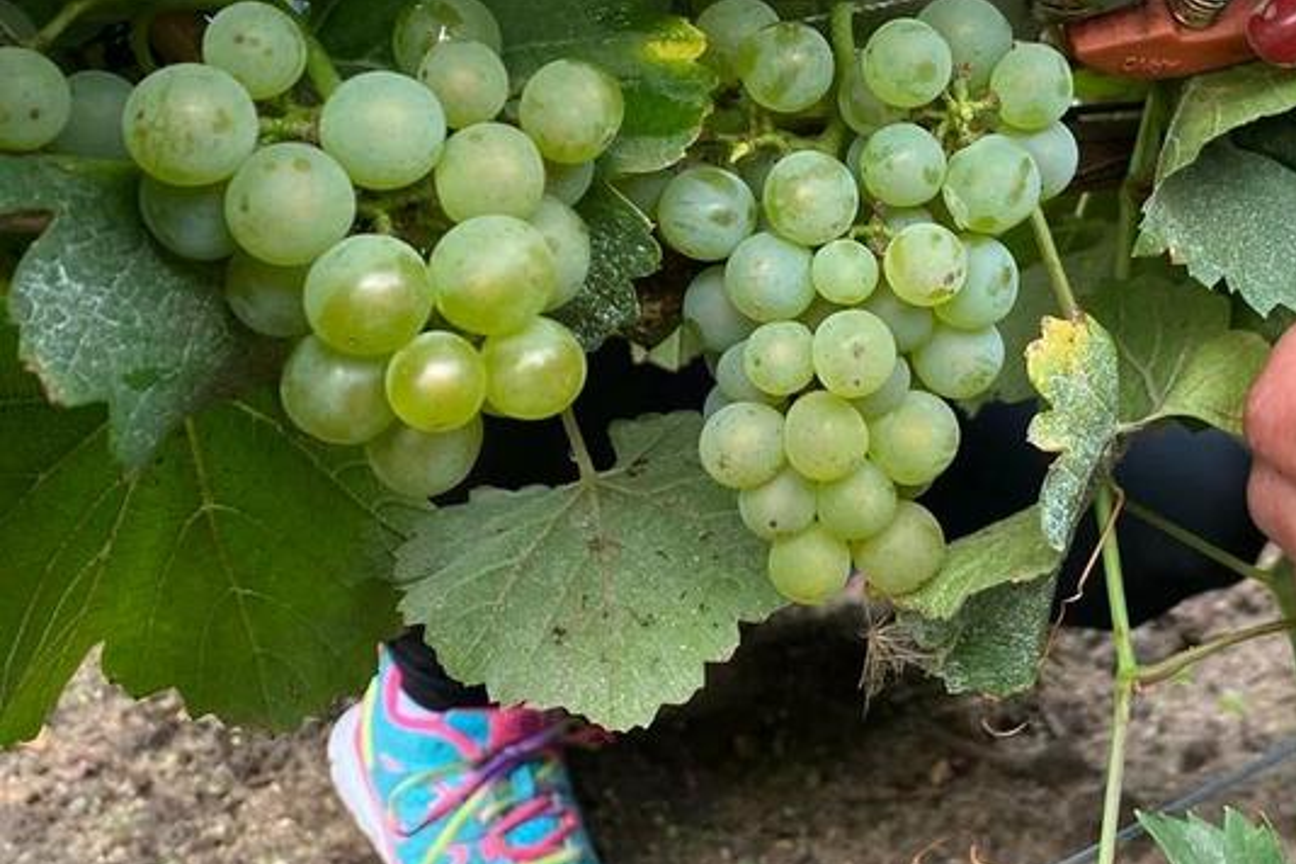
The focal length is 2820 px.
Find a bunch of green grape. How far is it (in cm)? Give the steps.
Position in the image: (860, 273)
Opposite edges: (797, 598), (928, 6)
Size in the image = √((928 − 797)² + (598 − 6)²) = 606 px
Physical size ≈ 11.7 cm
Distance from the camera = focal length × physical size ÷ size in the image = 2820 × 11.7 ÷ 606 = 54.4 cm
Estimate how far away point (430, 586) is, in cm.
56.7
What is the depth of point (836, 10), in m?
0.565
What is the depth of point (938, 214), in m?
0.553
